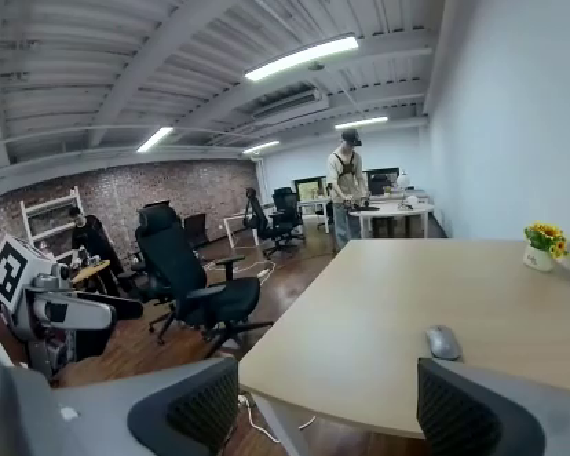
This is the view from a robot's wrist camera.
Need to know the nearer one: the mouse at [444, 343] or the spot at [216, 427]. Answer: the spot at [216, 427]
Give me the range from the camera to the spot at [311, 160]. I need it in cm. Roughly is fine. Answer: 632 cm
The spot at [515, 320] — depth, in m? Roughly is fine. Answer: 0.28 m
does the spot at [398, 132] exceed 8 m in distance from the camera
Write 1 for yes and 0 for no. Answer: 0
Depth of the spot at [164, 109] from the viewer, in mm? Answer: 3815 mm
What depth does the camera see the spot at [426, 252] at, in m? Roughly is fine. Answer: 0.81 m
